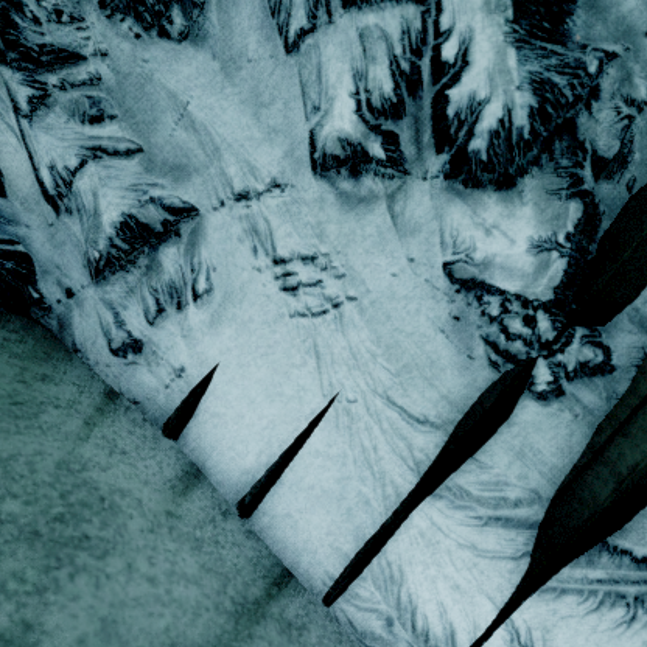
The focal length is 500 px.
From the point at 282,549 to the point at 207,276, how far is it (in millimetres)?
522

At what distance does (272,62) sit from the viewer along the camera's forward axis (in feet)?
2.63

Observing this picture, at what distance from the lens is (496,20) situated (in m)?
0.68

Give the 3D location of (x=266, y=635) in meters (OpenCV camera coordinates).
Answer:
(-0.09, 0.46, 0.81)

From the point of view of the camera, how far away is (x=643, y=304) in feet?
2.80

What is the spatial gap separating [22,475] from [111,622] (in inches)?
9.3

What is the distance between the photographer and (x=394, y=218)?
0.85 meters

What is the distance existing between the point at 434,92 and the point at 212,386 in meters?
0.67

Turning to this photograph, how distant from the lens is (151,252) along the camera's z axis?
944 millimetres

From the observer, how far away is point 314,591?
958mm

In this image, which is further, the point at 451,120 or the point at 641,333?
the point at 641,333

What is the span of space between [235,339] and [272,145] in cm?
37

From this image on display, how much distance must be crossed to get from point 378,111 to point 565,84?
0.92ft

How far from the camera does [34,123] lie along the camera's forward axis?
849mm

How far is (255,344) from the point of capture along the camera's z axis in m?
0.95

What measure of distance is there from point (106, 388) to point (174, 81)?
0.61 metres

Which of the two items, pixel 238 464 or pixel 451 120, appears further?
pixel 238 464

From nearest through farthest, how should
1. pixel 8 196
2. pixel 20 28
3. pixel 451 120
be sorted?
pixel 451 120 → pixel 20 28 → pixel 8 196

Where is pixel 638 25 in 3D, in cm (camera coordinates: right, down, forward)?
(50, -48, 74)

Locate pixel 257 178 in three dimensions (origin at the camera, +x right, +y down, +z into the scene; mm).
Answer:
(-119, -264, 863)

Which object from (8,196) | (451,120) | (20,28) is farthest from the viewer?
(8,196)

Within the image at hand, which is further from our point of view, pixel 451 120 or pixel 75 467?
pixel 75 467

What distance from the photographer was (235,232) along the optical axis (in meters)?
0.90
